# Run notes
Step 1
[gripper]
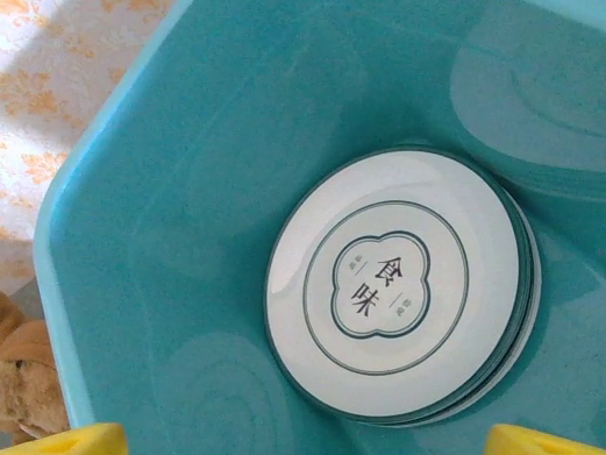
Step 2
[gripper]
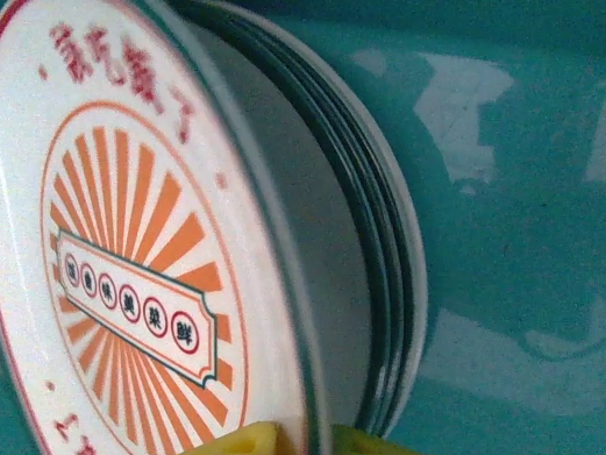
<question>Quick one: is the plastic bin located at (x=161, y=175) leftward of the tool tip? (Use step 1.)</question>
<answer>yep</answer>
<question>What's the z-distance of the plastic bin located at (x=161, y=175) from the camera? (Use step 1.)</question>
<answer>approx. 27.5 centimeters</answer>
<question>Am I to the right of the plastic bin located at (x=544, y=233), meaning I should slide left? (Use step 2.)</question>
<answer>nope</answer>
